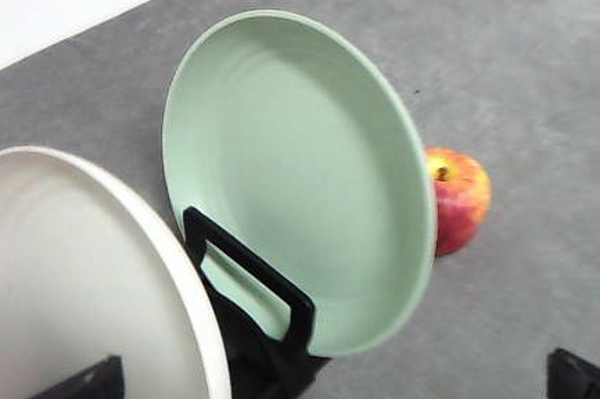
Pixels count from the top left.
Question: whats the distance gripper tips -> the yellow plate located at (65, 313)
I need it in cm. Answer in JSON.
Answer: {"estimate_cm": 23.2}

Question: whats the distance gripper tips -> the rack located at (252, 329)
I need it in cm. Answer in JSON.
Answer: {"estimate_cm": 27.1}

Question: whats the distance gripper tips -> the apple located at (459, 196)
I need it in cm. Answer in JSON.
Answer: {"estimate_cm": 32.1}

